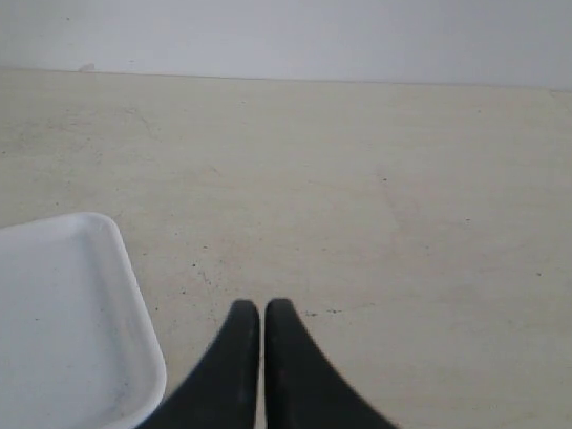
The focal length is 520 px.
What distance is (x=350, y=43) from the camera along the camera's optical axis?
0.65 meters

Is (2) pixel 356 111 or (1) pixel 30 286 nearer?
(1) pixel 30 286

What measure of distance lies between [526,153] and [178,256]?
383 millimetres

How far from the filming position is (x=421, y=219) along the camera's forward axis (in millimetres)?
452

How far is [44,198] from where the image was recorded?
443 millimetres

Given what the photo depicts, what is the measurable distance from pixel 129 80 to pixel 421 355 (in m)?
0.50

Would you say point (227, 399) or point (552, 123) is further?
point (552, 123)

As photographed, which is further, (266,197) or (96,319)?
(266,197)

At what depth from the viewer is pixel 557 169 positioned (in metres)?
0.53

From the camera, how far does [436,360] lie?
33.5 centimetres

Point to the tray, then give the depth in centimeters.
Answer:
(35, 334), 33.0 centimeters

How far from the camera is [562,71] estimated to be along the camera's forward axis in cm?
68.2

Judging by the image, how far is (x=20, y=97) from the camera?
0.59 m

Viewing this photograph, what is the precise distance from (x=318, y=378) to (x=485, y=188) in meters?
0.46

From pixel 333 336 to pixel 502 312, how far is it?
12.3 cm

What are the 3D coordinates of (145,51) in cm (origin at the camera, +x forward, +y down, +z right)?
(64.3, -20.5, -17.7)

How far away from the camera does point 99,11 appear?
60.9 centimetres

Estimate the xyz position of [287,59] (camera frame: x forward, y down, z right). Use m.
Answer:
(0.655, -0.199, 0.001)
